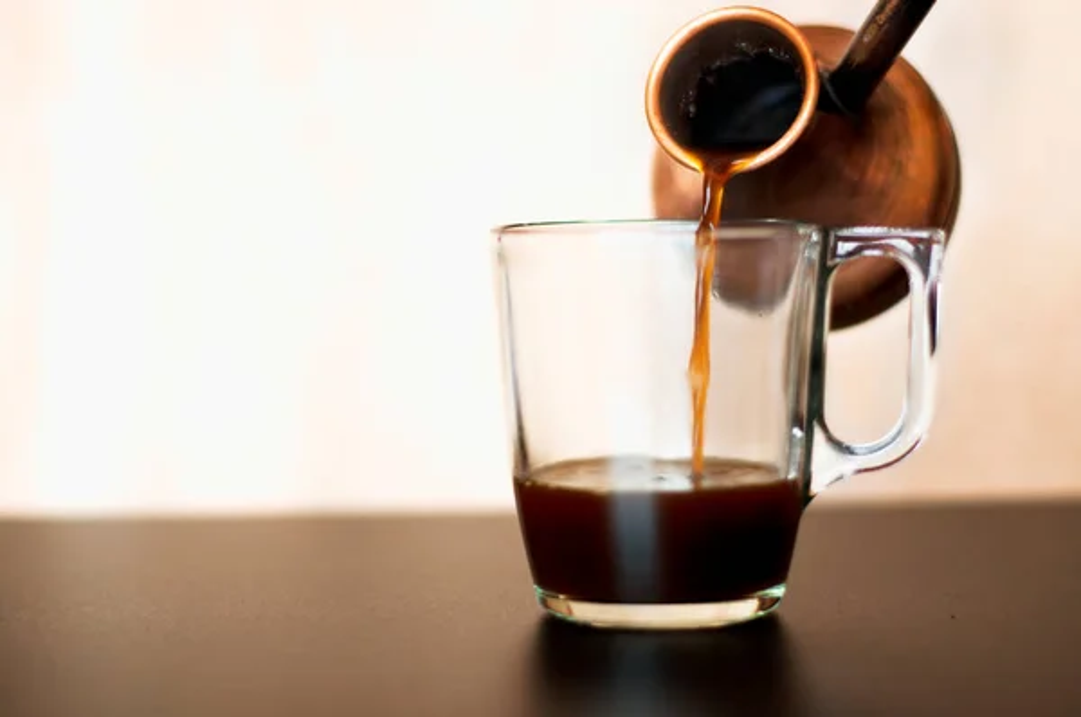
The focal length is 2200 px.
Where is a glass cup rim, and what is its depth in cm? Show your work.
Location: (658, 227)
Edge pixels: (492, 227), (820, 227)
Apparent size = 820 - 492 = 328 px
Actual size ≈ 7.9 cm
Distance from the camera = focal length * actual size / apparent size = 2200 * 7.9 / 328 = 53.0 cm
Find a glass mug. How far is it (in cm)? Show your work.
Location: (640, 408)
Edge pixels: (543, 606), (809, 227)
Apparent size = sqrt((809 - 543)^2 + (606 - 227)^2) = 463 px
Actual size ≈ 11.2 cm
Distance from the camera = focal length * actual size / apparent size = 2200 * 11.2 / 463 = 53.2 cm
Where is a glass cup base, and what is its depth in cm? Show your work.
Location: (662, 611)
Edge pixels: (541, 606), (779, 604)
Apparent size = sqrt((779 - 541)^2 + (606 - 604)^2) = 238 px
Actual size ≈ 5.8 cm
Distance from the camera = focal length * actual size / apparent size = 2200 * 5.8 / 238 = 53.6 cm
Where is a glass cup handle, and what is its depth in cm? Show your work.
Location: (919, 350)
Edge pixels: (867, 469), (910, 229)
Apparent size = sqrt((910 - 867)^2 + (469 - 229)^2) = 244 px
Actual size ≈ 6.1 cm
Distance from the camera = focal length * actual size / apparent size = 2200 * 6.1 / 244 = 55.0 cm
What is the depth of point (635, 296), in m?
0.528
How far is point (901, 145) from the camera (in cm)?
68.1
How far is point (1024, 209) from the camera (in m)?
0.828
